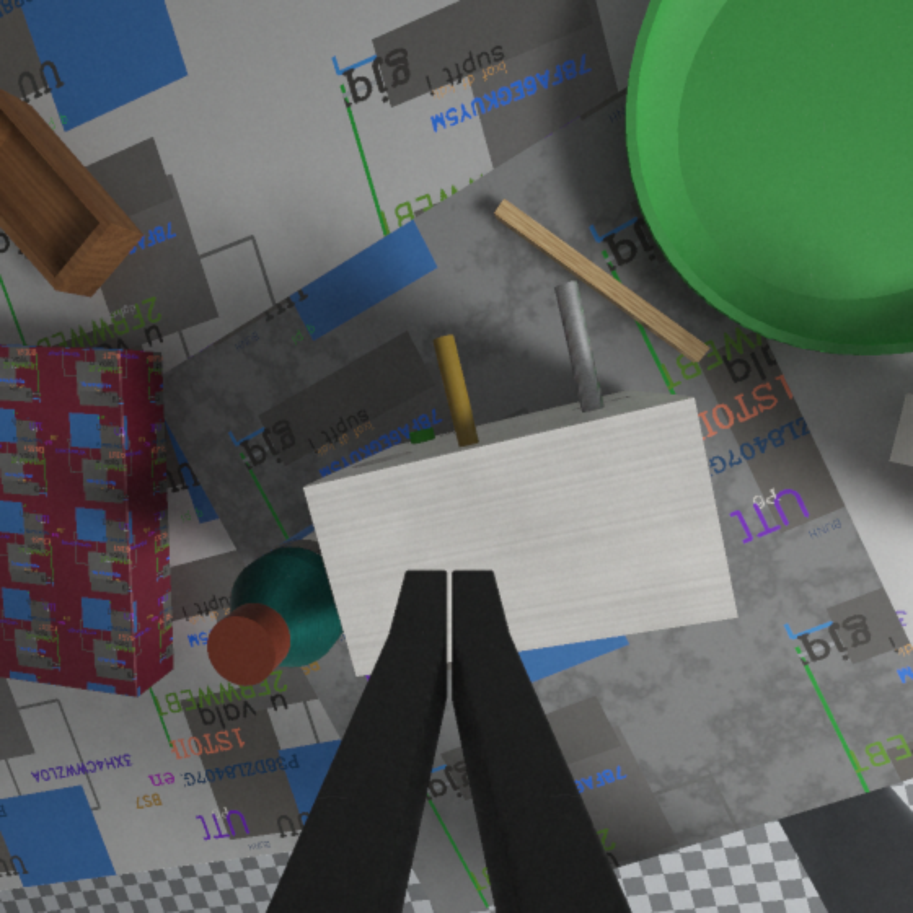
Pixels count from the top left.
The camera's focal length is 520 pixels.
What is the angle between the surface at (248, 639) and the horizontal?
0°

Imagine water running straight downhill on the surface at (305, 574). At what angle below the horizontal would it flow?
59°

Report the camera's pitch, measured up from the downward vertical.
12°

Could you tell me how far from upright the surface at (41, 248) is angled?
3°

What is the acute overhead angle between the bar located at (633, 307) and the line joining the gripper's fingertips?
36°

